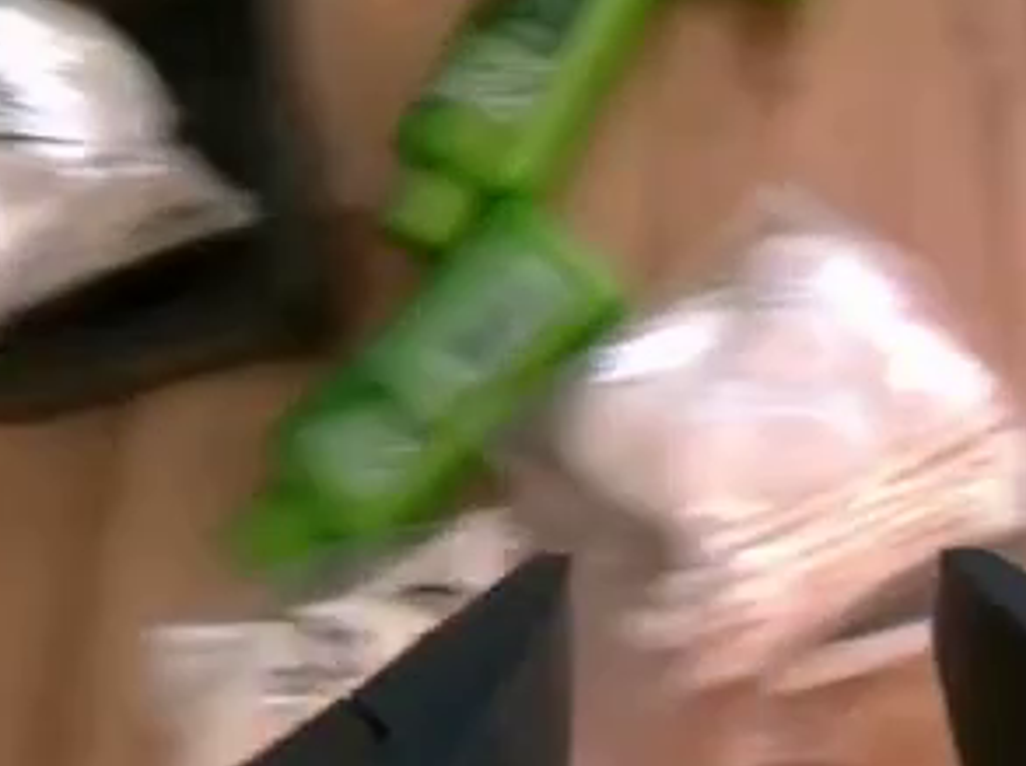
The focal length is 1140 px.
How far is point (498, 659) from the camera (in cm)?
7.9
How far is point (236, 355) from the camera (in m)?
0.271
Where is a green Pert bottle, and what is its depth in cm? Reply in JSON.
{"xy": [491, 127], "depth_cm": 25.5}
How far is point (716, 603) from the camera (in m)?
0.199
